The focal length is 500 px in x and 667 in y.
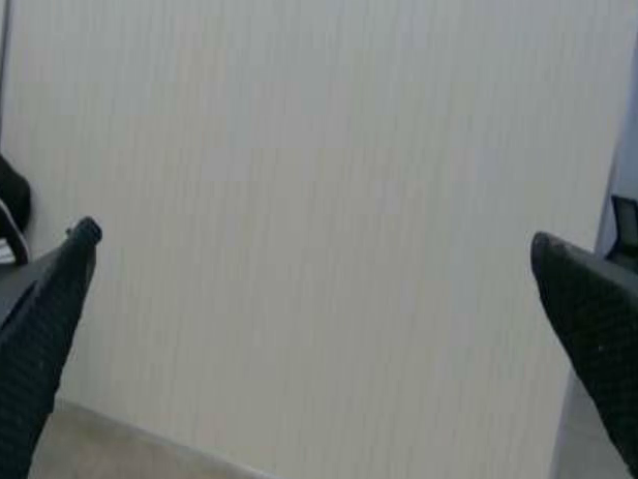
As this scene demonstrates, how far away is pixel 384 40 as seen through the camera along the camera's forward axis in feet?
3.429

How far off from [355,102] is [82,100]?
0.599 metres

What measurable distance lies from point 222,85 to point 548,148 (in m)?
0.662

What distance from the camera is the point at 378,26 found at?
1.044 meters

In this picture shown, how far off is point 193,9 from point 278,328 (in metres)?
0.540

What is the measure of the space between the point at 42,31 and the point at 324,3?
62.5cm

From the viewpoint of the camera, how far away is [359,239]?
1.076 meters

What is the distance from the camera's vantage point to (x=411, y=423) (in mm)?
1091

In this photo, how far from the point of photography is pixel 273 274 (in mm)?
1094

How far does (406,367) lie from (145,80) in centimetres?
72.6

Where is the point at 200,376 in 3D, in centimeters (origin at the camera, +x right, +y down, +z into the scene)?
(-26.6, 23.1, 112.2)

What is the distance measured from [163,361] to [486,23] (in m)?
0.861

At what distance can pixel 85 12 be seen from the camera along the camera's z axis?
1.084 metres

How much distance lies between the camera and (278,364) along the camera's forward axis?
3.630 feet

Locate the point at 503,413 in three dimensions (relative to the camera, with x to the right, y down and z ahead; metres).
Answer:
(0.379, 0.270, 1.076)

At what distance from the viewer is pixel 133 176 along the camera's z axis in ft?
3.610

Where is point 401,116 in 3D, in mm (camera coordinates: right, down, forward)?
(166, -185, 1053)

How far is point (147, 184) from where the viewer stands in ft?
3.607
